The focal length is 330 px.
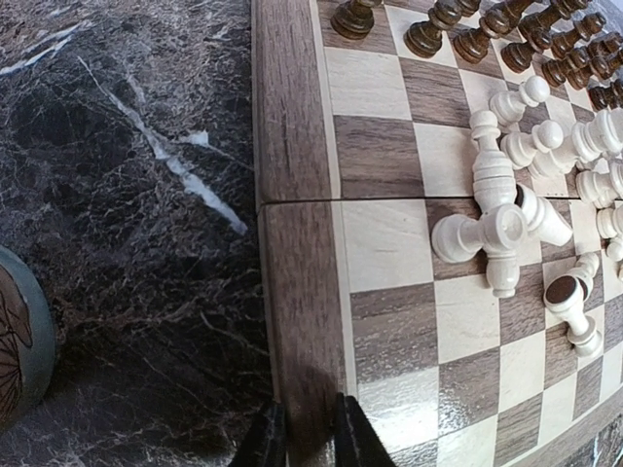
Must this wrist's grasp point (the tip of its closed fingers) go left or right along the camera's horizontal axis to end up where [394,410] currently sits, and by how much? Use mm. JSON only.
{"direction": "right", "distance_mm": 27}

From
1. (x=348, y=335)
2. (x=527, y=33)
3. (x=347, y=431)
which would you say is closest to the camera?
(x=347, y=431)

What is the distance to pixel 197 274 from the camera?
0.381 ft

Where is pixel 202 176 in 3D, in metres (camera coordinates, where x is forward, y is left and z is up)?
(0.121, 0.038, 0.022)

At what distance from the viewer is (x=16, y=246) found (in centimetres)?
10.1

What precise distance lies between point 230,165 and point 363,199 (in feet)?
0.178

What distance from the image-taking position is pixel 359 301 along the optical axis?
0.315ft

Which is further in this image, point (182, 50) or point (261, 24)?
point (182, 50)

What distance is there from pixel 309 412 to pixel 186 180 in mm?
91

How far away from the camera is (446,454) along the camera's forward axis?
0.098m

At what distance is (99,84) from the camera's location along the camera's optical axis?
117mm

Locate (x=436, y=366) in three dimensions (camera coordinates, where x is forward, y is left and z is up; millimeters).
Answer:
(100, -45, -44)

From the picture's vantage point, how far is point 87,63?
0.117 meters

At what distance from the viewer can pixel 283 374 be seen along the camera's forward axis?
88 millimetres

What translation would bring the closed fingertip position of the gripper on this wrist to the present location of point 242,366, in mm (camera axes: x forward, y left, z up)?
(22, 25, 6)

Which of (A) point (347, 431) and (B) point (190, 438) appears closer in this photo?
(A) point (347, 431)

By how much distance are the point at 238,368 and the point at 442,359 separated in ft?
0.237

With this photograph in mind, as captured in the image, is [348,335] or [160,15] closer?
[348,335]

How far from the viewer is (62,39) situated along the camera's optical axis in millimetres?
115

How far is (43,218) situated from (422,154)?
147 mm

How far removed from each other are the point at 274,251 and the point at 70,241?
0.083 metres

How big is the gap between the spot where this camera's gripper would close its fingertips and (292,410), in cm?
1.1

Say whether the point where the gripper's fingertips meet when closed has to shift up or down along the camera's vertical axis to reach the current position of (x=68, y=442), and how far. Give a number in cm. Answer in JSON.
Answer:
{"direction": "down", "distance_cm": 3.1}

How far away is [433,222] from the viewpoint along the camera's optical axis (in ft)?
0.349

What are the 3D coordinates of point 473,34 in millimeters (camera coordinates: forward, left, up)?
(119, -77, 90)

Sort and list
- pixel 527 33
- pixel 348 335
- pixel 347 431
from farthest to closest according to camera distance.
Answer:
pixel 527 33
pixel 348 335
pixel 347 431

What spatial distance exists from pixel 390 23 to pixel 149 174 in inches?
4.55
